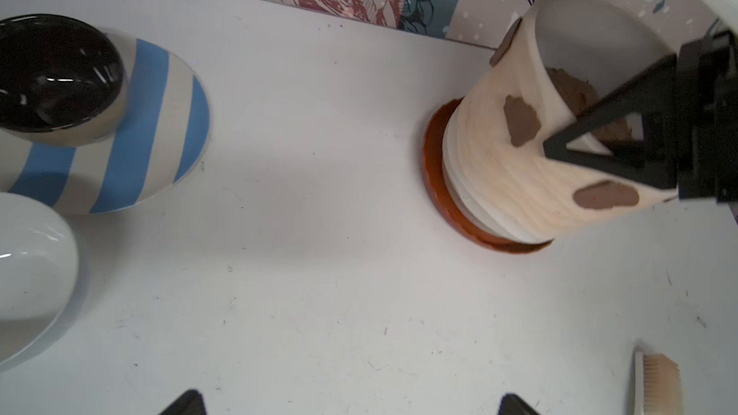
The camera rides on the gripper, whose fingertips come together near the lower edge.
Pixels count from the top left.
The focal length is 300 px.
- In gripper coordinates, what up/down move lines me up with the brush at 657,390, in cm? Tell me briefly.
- Move the gripper 21.8 cm down.
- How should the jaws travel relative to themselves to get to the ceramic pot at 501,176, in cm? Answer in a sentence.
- Reaching the ceramic pot at 501,176 means the fingers travel 14.3 cm to the right, 0.4 cm up and 22.1 cm forward.
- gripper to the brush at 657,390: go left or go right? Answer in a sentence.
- In this image, the brush at 657,390 sits on the gripper's right.
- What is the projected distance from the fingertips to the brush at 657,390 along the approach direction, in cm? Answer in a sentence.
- The remaining forward travel before the fingers are even with the brush at 657,390 is 17.0 cm.
